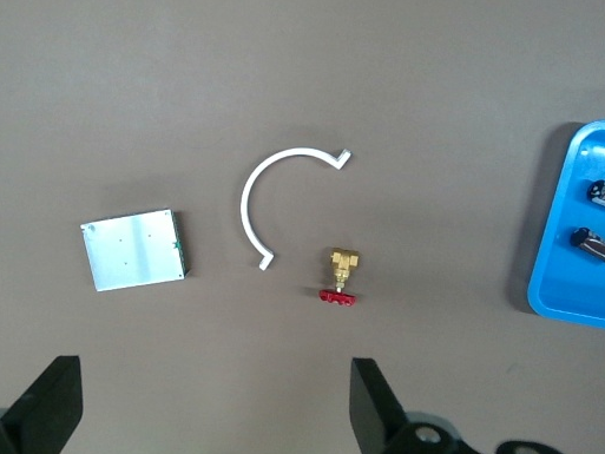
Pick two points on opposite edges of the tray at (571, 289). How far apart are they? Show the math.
Real size ≈ 24.6 cm
Opposite edges: (572, 137), (572, 322)
Apparent size = 322 - 137 = 185 px
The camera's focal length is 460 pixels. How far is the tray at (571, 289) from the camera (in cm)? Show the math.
Distance = focal length × real size / apparent size = 460 × 24.6 / 185 = 61.2 cm
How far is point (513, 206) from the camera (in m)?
0.617
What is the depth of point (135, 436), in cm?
71.7
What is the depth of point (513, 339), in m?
0.645
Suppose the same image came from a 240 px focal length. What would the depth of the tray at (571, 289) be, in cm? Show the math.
Distance = focal length × real size / apparent size = 240 × 24.6 / 185 = 31.9 cm
